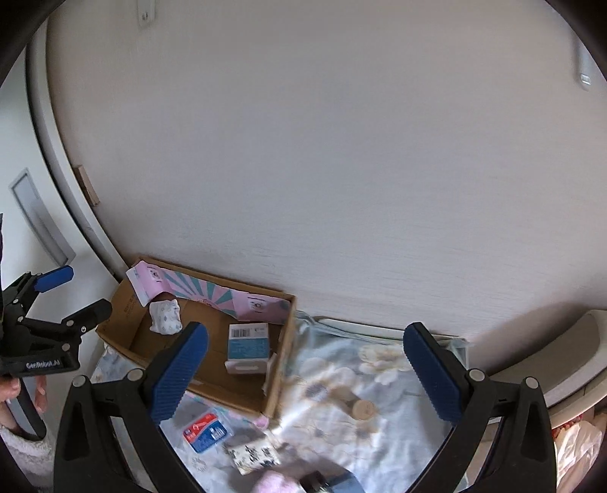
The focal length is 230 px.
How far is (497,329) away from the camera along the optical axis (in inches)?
10.88

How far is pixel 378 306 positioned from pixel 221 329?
0.833 ft

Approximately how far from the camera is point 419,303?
27.7 cm

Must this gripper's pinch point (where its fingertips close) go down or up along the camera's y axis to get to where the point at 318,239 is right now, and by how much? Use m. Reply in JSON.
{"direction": "up", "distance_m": 0.054}

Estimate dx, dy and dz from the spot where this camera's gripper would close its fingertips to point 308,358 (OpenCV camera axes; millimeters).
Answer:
(-1, 118, 197)

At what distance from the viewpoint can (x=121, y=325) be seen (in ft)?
1.002

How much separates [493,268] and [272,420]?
342mm

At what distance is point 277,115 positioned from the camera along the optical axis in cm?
16.3

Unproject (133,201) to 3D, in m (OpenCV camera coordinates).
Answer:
(-0.265, -0.082, 0.274)

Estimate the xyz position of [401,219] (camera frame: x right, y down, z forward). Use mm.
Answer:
(86, -34, 203)

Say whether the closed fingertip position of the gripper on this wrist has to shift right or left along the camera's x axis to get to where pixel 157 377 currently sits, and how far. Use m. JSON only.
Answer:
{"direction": "left", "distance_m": 0.052}

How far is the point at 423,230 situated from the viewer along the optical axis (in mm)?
203

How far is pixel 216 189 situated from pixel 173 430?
344 millimetres

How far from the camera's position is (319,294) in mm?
310

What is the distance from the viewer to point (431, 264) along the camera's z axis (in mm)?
230

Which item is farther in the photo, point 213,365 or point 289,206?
point 213,365

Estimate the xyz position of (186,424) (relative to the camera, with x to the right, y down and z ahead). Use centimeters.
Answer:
(-17.6, 24.4, 23.8)

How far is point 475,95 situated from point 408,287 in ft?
0.719

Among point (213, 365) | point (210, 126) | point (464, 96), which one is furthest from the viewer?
point (213, 365)

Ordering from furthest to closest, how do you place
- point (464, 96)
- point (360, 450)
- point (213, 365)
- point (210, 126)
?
point (213, 365), point (360, 450), point (210, 126), point (464, 96)

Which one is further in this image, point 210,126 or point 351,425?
point 351,425

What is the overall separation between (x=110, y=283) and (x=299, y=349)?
412 millimetres

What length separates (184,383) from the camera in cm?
7.4

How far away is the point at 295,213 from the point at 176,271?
235mm

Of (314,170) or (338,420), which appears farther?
(338,420)

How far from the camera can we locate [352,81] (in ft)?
0.430

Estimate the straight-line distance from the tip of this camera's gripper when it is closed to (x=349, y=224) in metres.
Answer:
0.121
